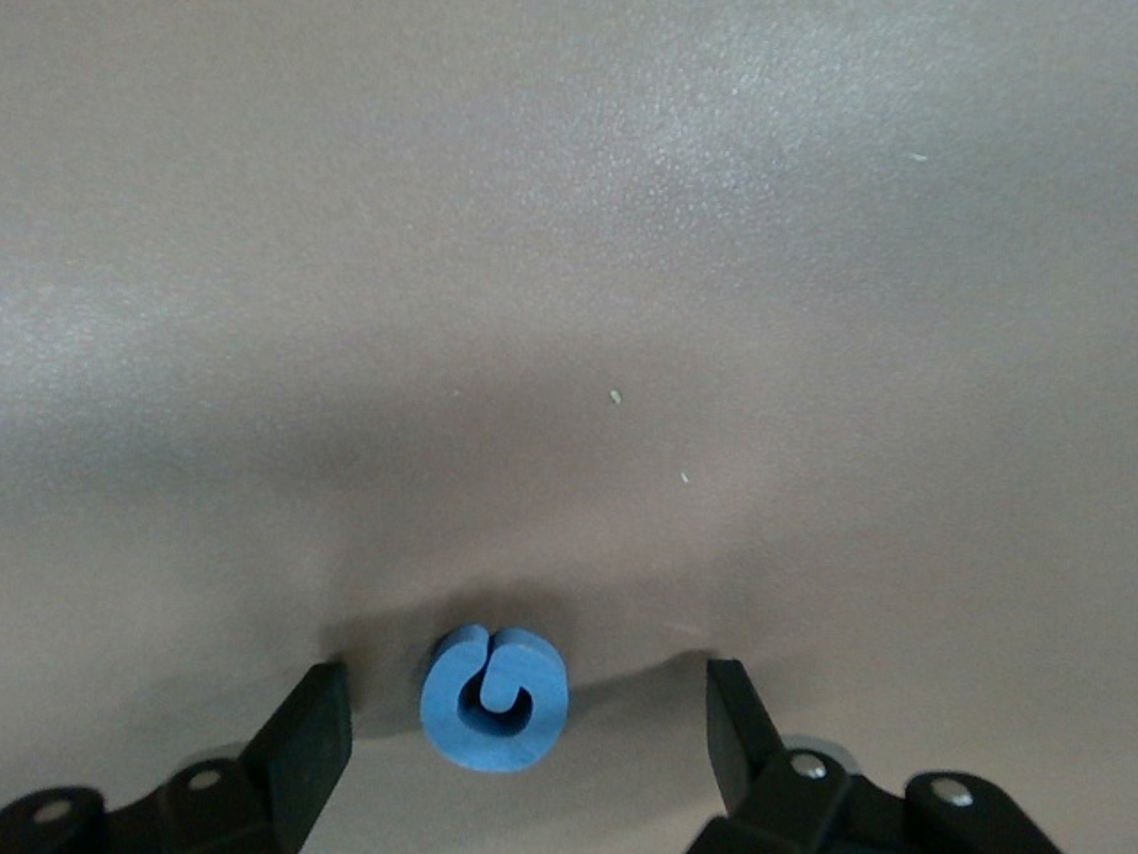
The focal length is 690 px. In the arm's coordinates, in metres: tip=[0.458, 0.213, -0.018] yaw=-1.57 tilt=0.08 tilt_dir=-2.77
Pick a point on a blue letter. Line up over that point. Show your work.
Blue letter: pixel (493, 698)
Going straight down, the gripper lands at: (528, 680)
Gap right in the picture: about -0.006 m
Gap up in the picture: about 0.009 m (measured in the arm's xy plane; from this camera angle, the point appears below the landing spot)
Picture right, in the arm's axes = (cos(yaw), sin(yaw)) = (cos(-1.57), sin(-1.57)) = (0.001, -1.000)
Picture up, in the arm's axes = (-sin(yaw), cos(yaw)) = (1.000, 0.001)
Move = gap right * picture right + gap up * picture up = -0.006 * (0.001, -1.000) + 0.009 * (1.000, 0.001) = (0.009, 0.006) m
New position = tip + move = (0.458, 0.213) + (0.009, 0.006) = (0.467, 0.219) m
Distance to move = sqrt(0.009^2 + 0.006^2) = 0.011 m
Lined up before moving (within 0.02 m)? 0.011 < 0.02, so yes
